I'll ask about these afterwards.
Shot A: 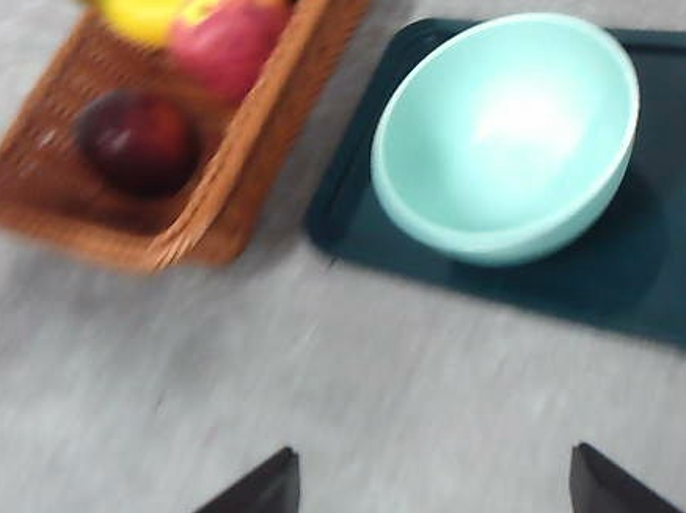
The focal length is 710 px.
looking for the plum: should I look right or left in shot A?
left
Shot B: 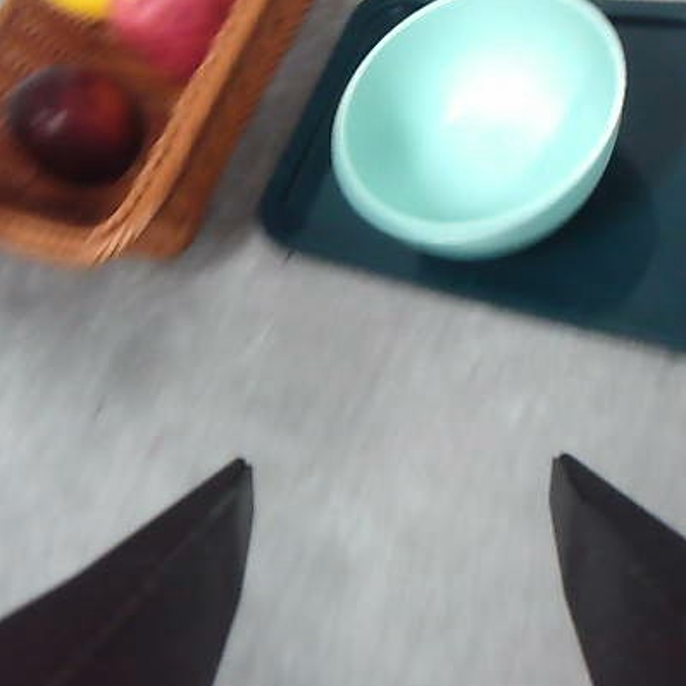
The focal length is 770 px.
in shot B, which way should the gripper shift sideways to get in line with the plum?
left
